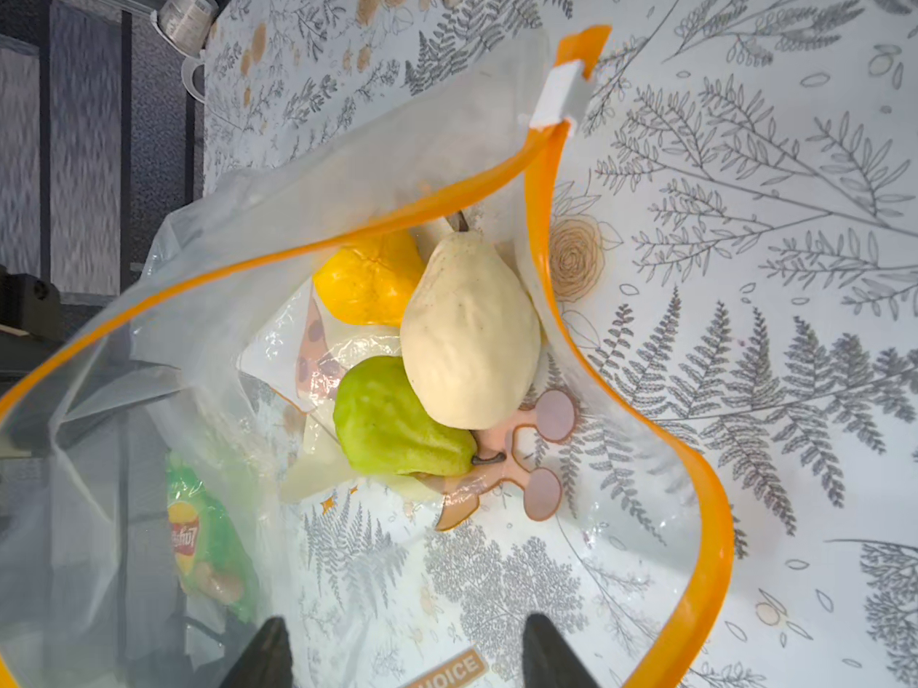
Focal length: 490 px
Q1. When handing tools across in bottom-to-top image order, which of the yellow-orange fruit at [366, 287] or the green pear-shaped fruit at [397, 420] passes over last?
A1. The yellow-orange fruit.

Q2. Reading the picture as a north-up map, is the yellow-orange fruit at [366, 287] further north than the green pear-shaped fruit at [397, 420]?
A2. Yes.

